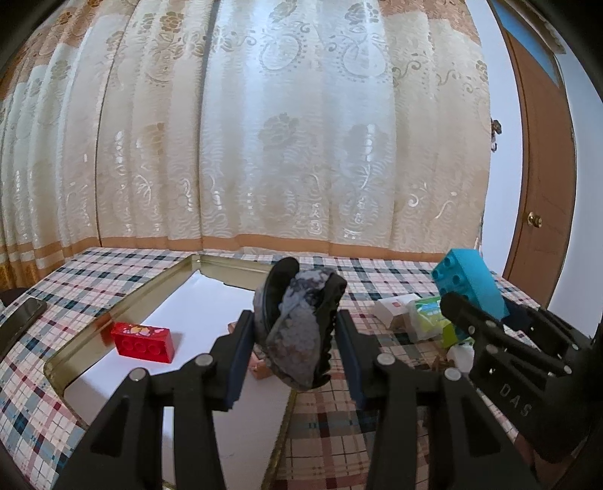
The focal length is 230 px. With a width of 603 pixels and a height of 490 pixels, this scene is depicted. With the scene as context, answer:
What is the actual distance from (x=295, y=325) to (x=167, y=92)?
51.9cm

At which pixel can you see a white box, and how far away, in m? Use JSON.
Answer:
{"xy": [394, 309], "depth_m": 0.282}

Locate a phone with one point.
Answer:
[21,320]

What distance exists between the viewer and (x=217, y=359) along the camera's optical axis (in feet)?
0.24

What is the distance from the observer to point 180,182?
425mm

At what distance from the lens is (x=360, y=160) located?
438 mm

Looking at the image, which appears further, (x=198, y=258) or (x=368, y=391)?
(x=198, y=258)

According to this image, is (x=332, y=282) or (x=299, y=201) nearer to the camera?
(x=332, y=282)

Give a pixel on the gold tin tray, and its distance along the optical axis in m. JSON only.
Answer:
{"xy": [124, 305], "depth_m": 0.200}

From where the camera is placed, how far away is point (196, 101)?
0.36 meters

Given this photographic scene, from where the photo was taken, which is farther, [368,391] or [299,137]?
[299,137]

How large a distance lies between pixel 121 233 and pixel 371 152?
0.62 metres

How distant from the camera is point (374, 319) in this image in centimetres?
30.2

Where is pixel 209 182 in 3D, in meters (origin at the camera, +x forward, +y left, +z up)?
(0.429, 0.174, 0.153)

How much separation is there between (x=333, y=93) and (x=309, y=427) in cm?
54.2

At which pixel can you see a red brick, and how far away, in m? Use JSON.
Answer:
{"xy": [144, 341], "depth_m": 0.175}

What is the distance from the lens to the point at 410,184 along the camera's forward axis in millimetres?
464

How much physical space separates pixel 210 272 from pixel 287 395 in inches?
9.14

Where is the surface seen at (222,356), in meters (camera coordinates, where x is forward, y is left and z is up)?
(0.076, 0.026, -0.036)

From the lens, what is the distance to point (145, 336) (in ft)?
0.57

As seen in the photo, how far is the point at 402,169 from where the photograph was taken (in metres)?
0.45
